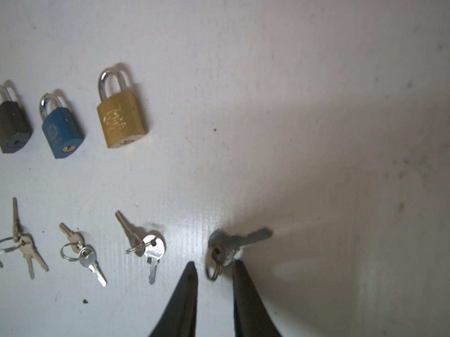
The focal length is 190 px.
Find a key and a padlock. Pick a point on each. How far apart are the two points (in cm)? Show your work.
Key: pixel (87, 254), depth ≈ 14.3 cm
Padlock: pixel (123, 125), depth ≈ 10.5 cm
Difference across the image ≈ 9.6 cm
Depth difference = 14.3 - 10.5 = 3.8 cm
Total distance = sqrt(difference across the image^2 + depth difference^2) = sqrt(9.6^2 + 3.8^2) = 10.3 cm
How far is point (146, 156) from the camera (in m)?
0.114
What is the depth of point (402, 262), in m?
0.072
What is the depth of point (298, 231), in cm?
8.5
